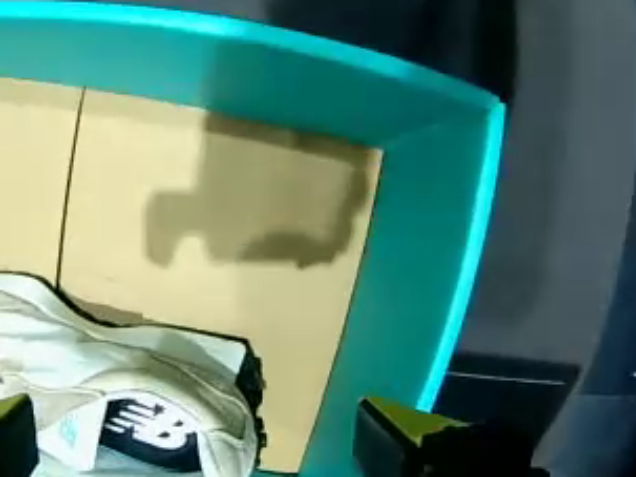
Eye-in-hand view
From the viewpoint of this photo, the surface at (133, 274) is 291 millimeters away.
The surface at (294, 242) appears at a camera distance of 309 millimeters.
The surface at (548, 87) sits 338 millimeters from the camera.
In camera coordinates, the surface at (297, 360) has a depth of 323 millimeters.
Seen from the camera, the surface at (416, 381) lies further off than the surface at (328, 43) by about 41 millimeters.
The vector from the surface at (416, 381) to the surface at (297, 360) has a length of 138 millimeters.
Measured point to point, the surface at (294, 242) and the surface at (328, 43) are 169 millimeters apart.
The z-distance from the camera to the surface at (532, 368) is 375 millimeters.
